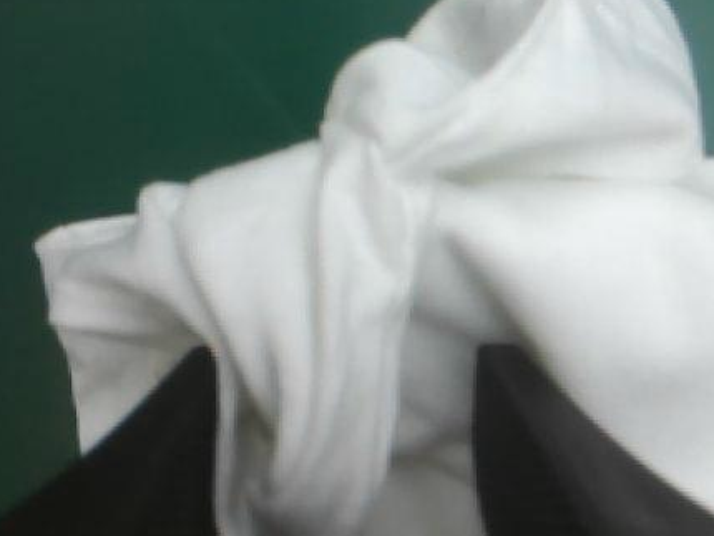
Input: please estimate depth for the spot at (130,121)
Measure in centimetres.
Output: The depth is 16.6 centimetres.
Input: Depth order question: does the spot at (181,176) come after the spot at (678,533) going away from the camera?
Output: yes
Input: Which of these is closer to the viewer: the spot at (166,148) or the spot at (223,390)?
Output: The spot at (223,390) is closest.
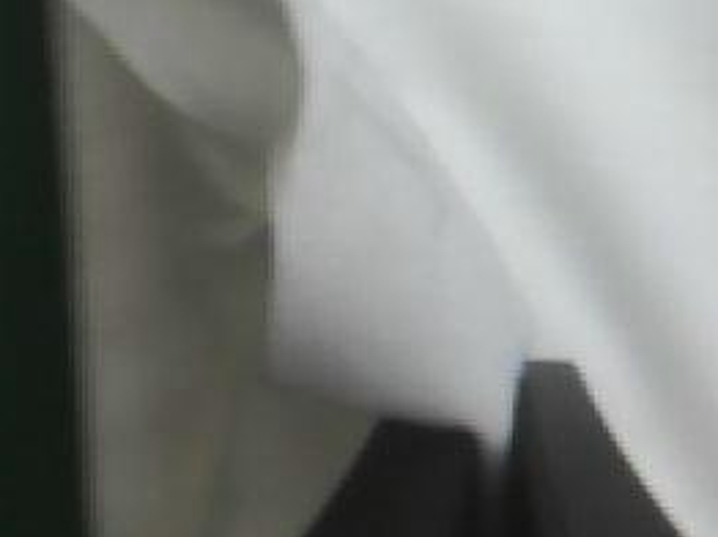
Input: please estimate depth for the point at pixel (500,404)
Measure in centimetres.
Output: The depth is 10.8 centimetres.
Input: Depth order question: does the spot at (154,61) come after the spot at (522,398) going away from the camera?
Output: yes
